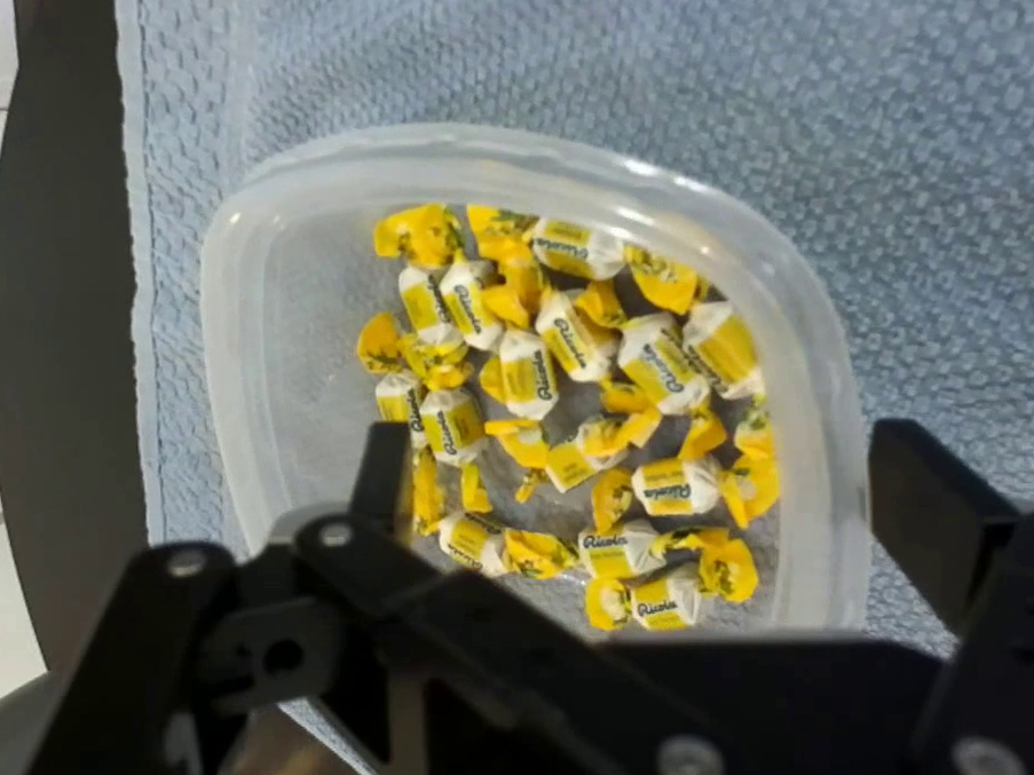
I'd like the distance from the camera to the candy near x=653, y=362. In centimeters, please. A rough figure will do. About 21 centimeters
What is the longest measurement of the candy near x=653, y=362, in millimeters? About 26 millimeters
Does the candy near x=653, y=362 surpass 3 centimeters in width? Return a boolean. False
